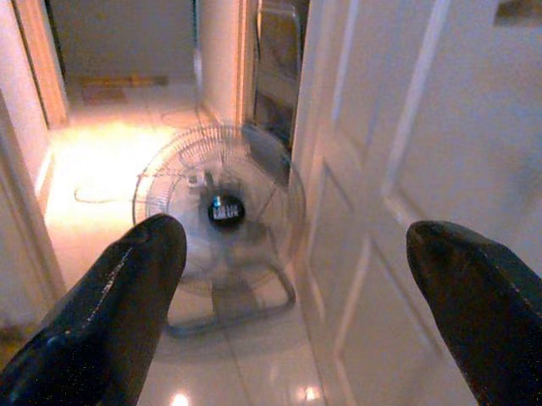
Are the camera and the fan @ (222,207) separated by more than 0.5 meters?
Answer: Yes.
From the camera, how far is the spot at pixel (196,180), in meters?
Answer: 0.869 meters.
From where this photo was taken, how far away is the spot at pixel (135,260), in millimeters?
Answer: 73 millimeters.
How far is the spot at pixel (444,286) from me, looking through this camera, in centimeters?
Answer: 8.5 centimeters.
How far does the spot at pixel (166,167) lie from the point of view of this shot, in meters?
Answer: 0.842 meters.
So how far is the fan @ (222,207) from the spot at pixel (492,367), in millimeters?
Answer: 815 millimeters.
